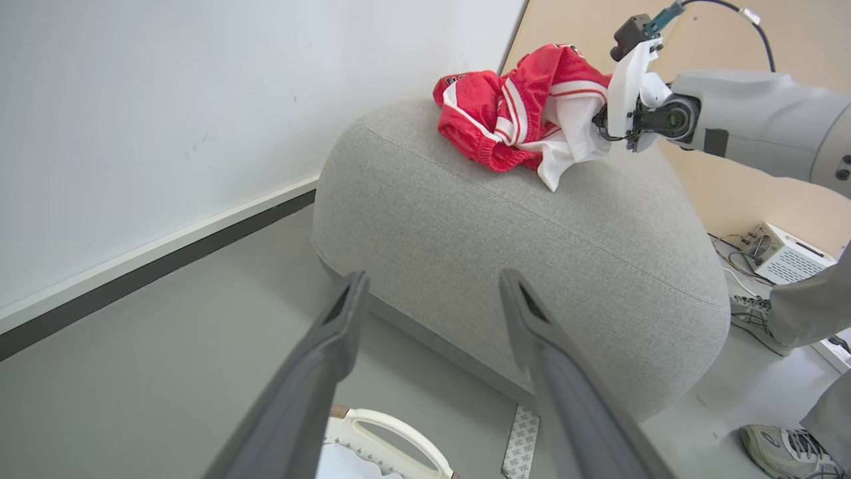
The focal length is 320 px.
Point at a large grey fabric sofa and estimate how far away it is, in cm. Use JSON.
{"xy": [532, 252], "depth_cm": 36.3}
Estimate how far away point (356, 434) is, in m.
0.320
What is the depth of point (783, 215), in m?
1.297
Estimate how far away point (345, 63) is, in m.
0.654
